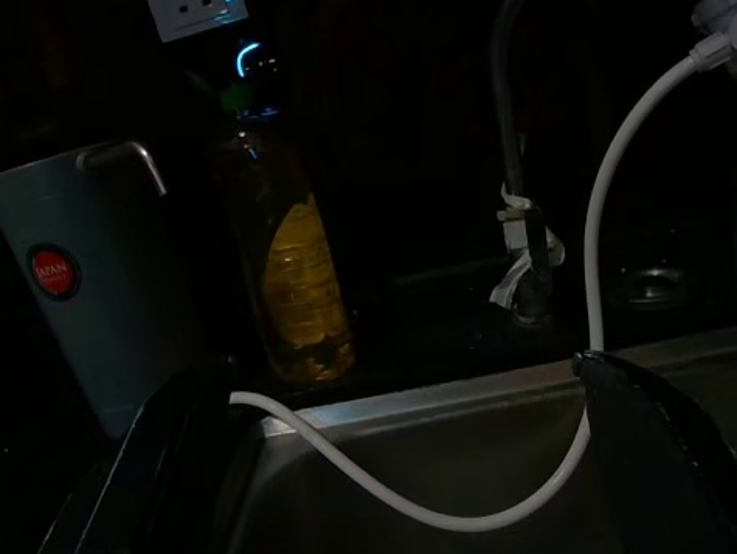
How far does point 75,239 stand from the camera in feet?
1.54

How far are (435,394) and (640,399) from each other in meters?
0.46

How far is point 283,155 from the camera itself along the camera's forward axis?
0.51 meters

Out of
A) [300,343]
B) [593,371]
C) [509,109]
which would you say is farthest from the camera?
[300,343]

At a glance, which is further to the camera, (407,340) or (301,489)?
(407,340)

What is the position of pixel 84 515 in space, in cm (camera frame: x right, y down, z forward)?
(-3.1, 2.6, 6.7)

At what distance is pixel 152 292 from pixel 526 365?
0.32 metres

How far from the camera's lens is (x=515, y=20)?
504 mm

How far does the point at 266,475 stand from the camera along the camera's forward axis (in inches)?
19.44

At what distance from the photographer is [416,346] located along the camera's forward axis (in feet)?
1.91

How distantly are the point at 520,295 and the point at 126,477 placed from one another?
490 mm

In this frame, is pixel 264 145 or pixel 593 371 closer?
pixel 593 371

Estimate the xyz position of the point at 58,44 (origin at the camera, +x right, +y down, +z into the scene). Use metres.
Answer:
(-0.279, -0.209, 0.553)

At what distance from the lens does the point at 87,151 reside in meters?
0.46

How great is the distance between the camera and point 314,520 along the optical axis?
50.3 cm

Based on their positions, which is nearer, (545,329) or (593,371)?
(593,371)

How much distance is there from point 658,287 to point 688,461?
52.9 centimetres

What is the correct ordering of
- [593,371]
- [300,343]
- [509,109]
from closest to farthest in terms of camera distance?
[593,371] → [509,109] → [300,343]

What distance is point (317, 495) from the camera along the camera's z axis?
0.51 meters

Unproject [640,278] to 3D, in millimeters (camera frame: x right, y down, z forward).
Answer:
(245, 1, 570)

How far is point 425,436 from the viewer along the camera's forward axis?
52.5 cm

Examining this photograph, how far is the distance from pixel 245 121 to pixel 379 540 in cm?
36.7

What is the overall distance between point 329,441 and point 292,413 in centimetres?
3.9
